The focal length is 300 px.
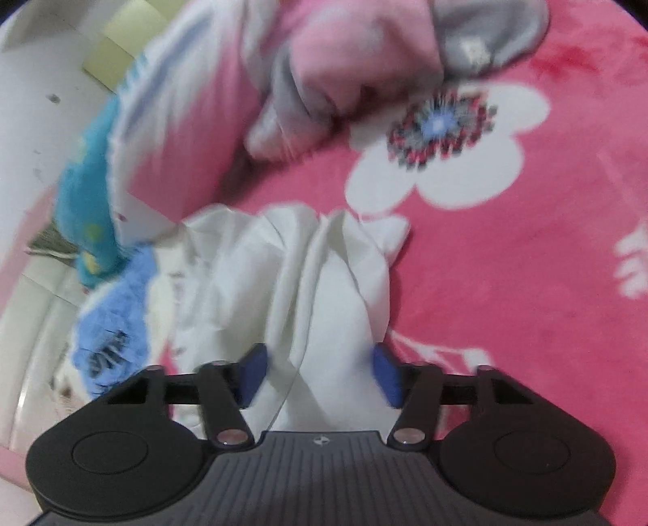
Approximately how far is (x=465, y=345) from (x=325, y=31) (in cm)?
30.6

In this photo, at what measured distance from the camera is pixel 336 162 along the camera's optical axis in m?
0.343

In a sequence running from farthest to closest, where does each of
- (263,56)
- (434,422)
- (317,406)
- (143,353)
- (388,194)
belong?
(143,353)
(263,56)
(388,194)
(317,406)
(434,422)

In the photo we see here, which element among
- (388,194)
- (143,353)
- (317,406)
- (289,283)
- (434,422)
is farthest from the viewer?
(143,353)

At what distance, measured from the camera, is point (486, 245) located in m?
0.166

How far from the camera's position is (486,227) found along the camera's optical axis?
173 mm

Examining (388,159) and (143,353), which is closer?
(388,159)

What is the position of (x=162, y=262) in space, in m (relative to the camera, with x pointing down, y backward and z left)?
(-0.027, -0.490, 0.285)

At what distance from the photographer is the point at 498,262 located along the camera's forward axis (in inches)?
6.08

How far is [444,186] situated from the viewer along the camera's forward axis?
21.6cm

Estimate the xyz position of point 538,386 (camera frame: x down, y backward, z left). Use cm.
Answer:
(5.0, -10.6, -10.0)

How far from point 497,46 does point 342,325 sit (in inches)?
13.89

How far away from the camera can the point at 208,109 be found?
14.07 inches

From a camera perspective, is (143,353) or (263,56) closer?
(263,56)

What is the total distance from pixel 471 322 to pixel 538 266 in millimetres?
51

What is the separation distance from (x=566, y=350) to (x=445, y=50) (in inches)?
12.16

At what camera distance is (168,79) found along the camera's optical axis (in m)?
0.327

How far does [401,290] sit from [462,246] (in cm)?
5.0

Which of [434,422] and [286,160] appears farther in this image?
[286,160]

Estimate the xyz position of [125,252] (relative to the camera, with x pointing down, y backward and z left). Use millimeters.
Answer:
(-52, -537, 411)

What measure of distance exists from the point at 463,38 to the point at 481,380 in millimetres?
352

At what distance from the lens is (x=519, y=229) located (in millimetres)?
154

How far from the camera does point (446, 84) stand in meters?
0.275
